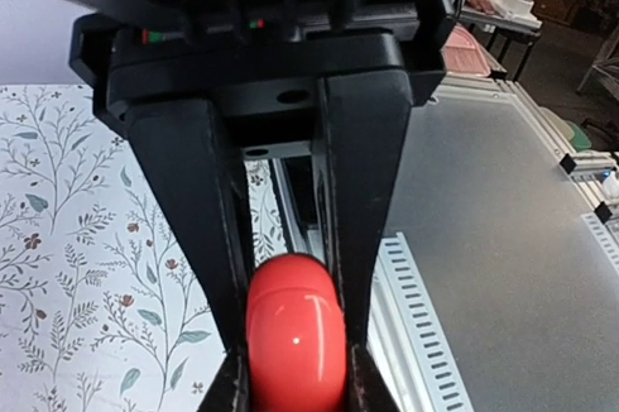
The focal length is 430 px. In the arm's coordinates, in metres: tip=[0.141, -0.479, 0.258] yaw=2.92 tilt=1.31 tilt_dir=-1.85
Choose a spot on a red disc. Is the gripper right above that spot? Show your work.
Red disc: at (296, 327)
Spot straight below the gripper: (298, 363)
Offset right in the picture ≈ -0.005 m
Offset up in the picture ≈ -0.001 m
Picture right, in the arm's axes = (cos(yaw), sin(yaw)) = (cos(2.92), sin(2.92)) = (-0.976, 0.220)
Picture up, in the arm's axes = (-sin(yaw), cos(yaw)) = (-0.220, -0.976)
Move = offset right * picture right + offset up * picture up = -0.005 * (-0.976, 0.220) + (-0.001) * (-0.220, -0.976) = (0.005, 0.000) m
Target = tip + move = (0.141, -0.479) + (0.005, 0.000) = (0.146, -0.479) m
Length of the move = sqrt(0.005^2 + 0.000^2) = 0.005 m
Lined up (within 0.02 m)? 0.005 < 0.02, so yes
